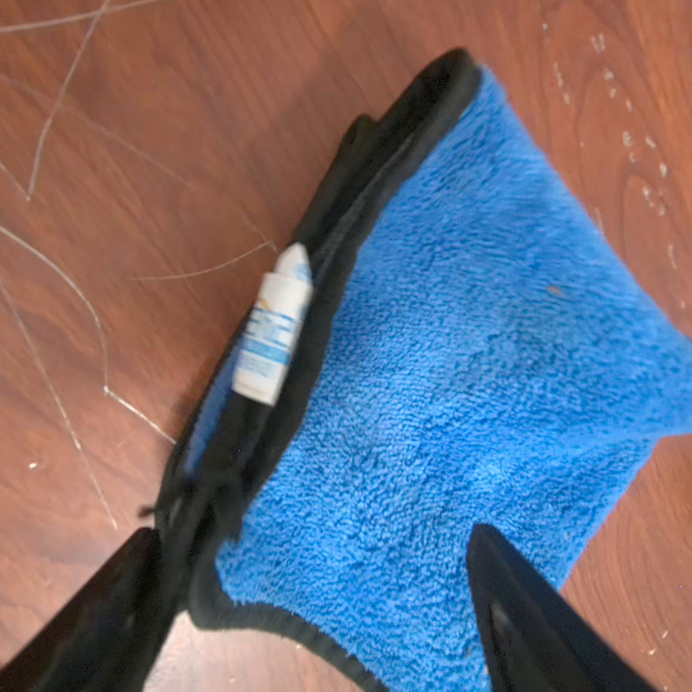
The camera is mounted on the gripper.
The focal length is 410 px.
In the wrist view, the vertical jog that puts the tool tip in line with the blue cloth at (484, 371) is 13 mm up.
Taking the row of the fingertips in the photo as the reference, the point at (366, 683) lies below it.
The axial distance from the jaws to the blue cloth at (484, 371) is 52 mm.
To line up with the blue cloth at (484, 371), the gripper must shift right.
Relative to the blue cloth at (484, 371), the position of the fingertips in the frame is lower.
